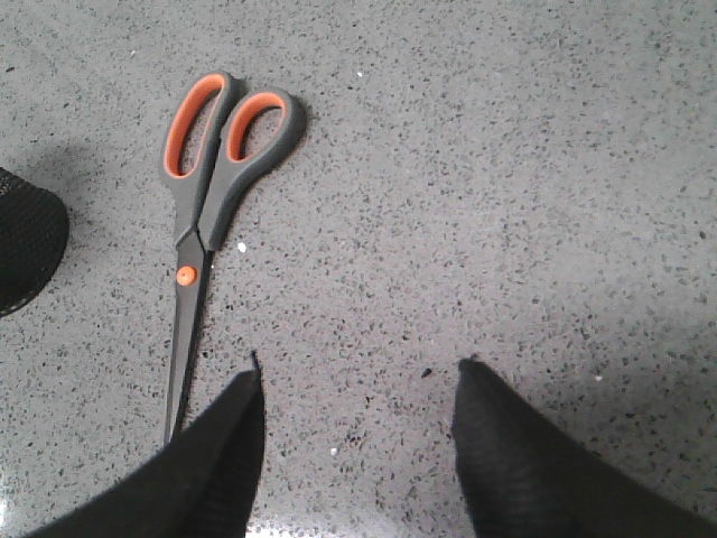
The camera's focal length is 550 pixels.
planar TCP move to the scissors near column 207, row 191: Left: 7.9 centimetres / up: 0.3 centimetres
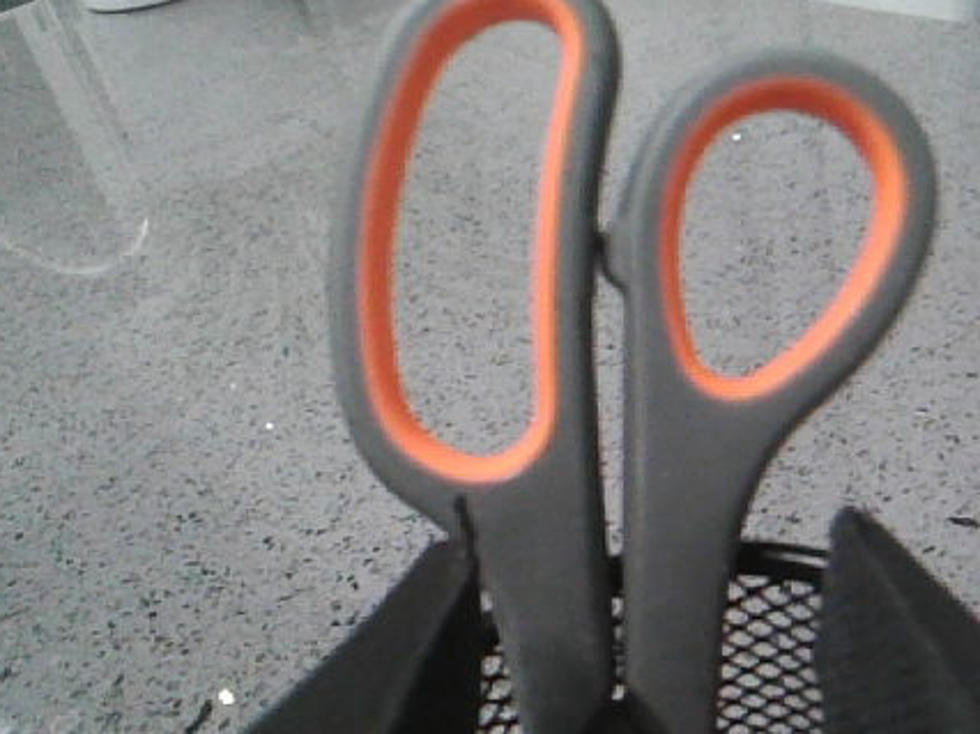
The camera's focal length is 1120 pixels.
planar TCP move to the scissors near column 702, row 426: Right: 0.4 centimetres / up: 2.3 centimetres
